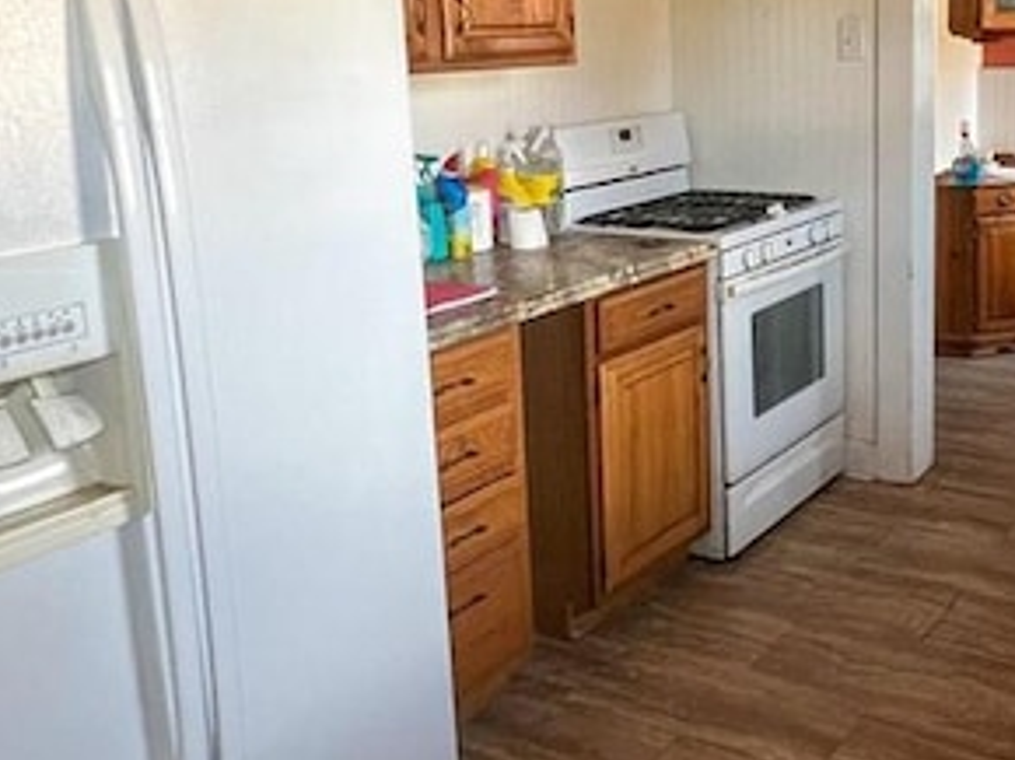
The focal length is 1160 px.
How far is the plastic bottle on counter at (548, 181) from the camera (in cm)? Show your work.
Edge pixels: (540, 127), (557, 234)
Real size ≈ 31.4 cm
Size in the image = √((557 − 540)² + (234 − 127)²) = 108 px
Depth = focal length × real size ÷ size in the image = 1160 × 31.4 ÷ 108 = 337.3 cm
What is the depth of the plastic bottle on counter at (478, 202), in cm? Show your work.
Edge pixels: (466, 150), (489, 253)
Real size ≈ 28.2 cm
Size in the image = √((489 − 466)² + (253 − 150)²) = 106 px
Depth = focal length × real size ÷ size in the image = 1160 × 28.2 ÷ 106 = 308.6 cm
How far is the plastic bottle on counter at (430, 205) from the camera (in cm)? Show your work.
Edge pixels: (427, 157), (437, 266)
Real size ≈ 27.5 cm
Size in the image = √((437 − 427)² + (266 − 157)²) = 109 px
Depth = focal length × real size ÷ size in the image = 1160 × 27.5 ÷ 109 = 292.7 cm
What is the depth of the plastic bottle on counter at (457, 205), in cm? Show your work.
Edge pixels: (450, 161), (460, 262)
Real size ≈ 25.8 cm
Size in the image = √((460 − 450)² + (262 − 161)²) = 101 px
Depth = focal length × real size ÷ size in the image = 1160 × 25.8 ÷ 101 = 296.3 cm
